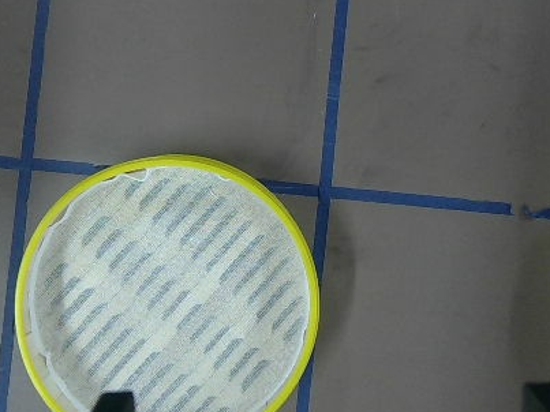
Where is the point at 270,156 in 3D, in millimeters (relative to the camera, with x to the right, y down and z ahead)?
(-3, -41, 514)

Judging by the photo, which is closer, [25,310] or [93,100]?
[25,310]

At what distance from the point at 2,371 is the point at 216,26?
33.1 centimetres

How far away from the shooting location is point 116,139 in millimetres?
513

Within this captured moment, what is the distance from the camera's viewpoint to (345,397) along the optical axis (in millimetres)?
525

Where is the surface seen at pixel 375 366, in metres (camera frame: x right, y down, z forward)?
(0.083, 0.131, 0.524)

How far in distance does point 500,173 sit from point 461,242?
0.064 metres

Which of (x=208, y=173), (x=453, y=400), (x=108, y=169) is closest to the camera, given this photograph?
(x=108, y=169)

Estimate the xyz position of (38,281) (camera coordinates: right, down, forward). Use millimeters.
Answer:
(-177, 56, 479)

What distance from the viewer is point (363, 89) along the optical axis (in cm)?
51.1

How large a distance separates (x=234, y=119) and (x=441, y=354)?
25.6 centimetres

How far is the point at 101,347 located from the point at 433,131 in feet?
1.029

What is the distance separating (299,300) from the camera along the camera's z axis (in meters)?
0.493

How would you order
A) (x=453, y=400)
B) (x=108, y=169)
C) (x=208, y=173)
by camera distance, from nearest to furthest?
(x=108, y=169) < (x=208, y=173) < (x=453, y=400)

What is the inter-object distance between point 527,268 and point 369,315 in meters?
0.136

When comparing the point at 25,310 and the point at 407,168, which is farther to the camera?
the point at 407,168

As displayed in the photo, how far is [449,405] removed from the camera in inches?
20.72

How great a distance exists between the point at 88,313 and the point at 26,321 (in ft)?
0.147

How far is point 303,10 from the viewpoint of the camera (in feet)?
1.664

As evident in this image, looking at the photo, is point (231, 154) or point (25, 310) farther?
point (231, 154)

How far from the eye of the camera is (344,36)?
50.8 cm

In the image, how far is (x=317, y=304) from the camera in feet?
1.507

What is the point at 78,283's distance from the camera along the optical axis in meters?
0.493
